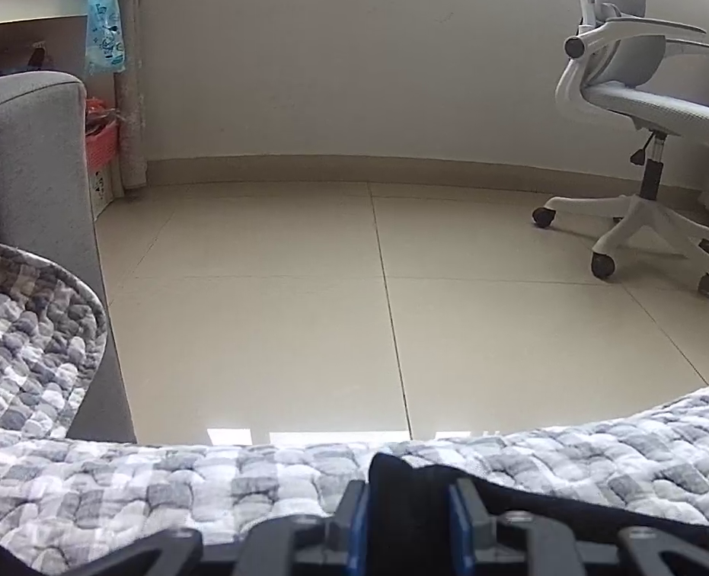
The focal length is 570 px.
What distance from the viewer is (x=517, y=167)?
6.310ft

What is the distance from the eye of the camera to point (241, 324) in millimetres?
1088

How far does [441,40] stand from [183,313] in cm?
122.2

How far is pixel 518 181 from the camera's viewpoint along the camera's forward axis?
193.9 cm

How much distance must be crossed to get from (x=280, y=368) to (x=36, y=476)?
0.77 meters

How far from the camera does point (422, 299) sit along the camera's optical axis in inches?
46.88

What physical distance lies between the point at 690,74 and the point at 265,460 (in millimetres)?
2063

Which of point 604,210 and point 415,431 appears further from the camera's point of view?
point 604,210

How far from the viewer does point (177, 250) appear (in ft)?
4.58

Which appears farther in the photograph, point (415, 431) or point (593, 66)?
point (593, 66)

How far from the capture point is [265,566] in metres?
0.08

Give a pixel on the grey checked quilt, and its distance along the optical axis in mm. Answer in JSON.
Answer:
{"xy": [34, 479], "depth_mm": 195}

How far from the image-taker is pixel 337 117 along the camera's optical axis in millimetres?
1830

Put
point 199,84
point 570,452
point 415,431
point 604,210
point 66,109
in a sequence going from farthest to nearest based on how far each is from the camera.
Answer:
point 199,84 > point 604,210 > point 415,431 > point 66,109 > point 570,452

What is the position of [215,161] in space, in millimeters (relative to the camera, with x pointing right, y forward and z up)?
(-467, 1853, 429)

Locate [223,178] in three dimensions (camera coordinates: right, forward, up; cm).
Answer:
(-44.4, 188.0, 37.5)

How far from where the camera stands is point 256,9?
5.423ft

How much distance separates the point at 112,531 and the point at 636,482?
19.6 cm
